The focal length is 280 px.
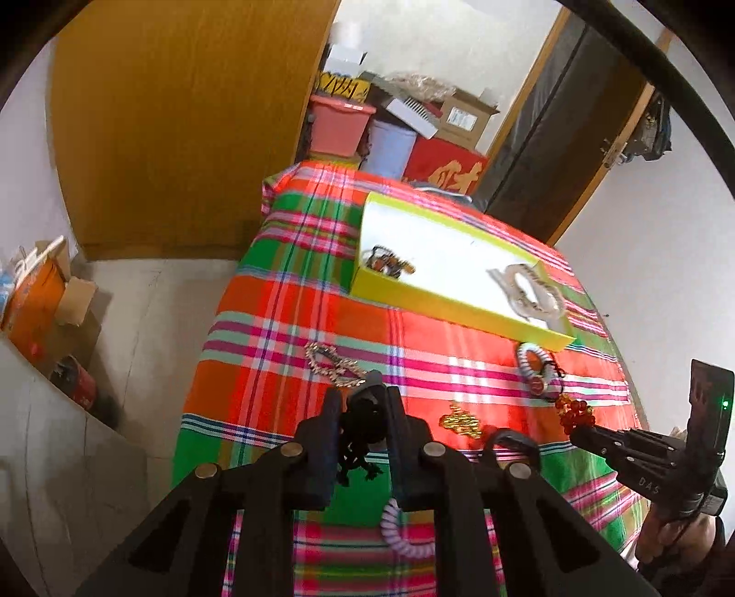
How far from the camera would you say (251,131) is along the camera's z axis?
21.31 inches

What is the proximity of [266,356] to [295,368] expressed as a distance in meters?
0.023

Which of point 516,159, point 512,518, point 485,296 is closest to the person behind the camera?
point 512,518

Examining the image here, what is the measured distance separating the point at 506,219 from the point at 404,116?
1.504 metres

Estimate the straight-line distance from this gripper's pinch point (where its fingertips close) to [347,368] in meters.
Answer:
0.077

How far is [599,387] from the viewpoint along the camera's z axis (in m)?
0.292

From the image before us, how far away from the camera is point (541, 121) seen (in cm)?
123.6

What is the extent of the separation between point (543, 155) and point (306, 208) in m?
2.048

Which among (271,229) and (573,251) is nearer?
(271,229)

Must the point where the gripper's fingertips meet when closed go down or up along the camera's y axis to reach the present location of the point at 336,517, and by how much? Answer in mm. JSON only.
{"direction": "down", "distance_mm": 84}

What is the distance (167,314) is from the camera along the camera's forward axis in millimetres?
700

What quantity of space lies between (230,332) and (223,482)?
14.9cm

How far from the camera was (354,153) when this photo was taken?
2.972ft

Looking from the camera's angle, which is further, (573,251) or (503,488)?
(573,251)

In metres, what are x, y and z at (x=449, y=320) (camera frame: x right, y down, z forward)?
(0.083, 0.000, 0.267)

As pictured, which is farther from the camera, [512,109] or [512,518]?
[512,109]

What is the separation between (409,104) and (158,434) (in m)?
1.262

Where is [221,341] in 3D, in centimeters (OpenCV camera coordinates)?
(-10.4, 1.5, 18.7)

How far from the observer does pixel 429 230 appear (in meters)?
0.355

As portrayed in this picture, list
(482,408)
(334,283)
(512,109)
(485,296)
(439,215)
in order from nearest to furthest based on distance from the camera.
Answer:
(482,408), (334,283), (485,296), (439,215), (512,109)

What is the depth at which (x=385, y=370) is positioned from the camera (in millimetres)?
215

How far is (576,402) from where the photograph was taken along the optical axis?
0.618 feet

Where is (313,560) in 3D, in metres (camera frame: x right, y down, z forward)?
(-0.030, 0.140, 0.119)

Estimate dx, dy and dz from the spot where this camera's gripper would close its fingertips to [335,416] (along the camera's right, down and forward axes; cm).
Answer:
(-1.0, -0.1, -3.7)

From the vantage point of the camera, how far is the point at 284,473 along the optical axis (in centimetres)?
6.5

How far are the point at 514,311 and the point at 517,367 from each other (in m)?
0.086

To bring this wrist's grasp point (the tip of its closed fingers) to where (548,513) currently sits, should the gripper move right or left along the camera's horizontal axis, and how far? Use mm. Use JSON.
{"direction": "right", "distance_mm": 46}
